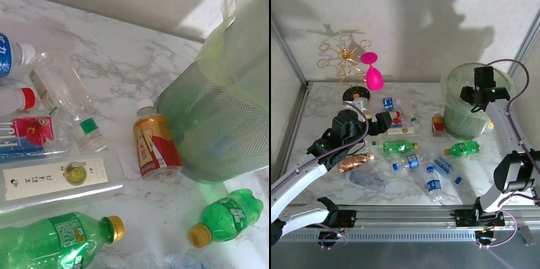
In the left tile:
**Question:** What direction, left or right, puts the gripper in line with the gold cap at pixel (117, 227)?
**Answer:** left

**Question:** In the left-right direction, how far is the small red-and-gold bottle at pixel (152, 146) from the fingers? Roughly is fine.
**Answer:** 4cm right

**Question:** Please find the distance between the orange cap at pixel (200, 236) and the gripper's fingertips. Roughly is fine.
**Answer:** about 38cm

**Question:** Let me know the depth of the small red-and-gold bottle at pixel (152, 146). Roughly is fine.
**Answer:** about 44cm

**Question:** What depth would a depth sensor at the camera report for the gold cap at pixel (117, 227)? Roughly is fine.
**Answer:** about 35cm

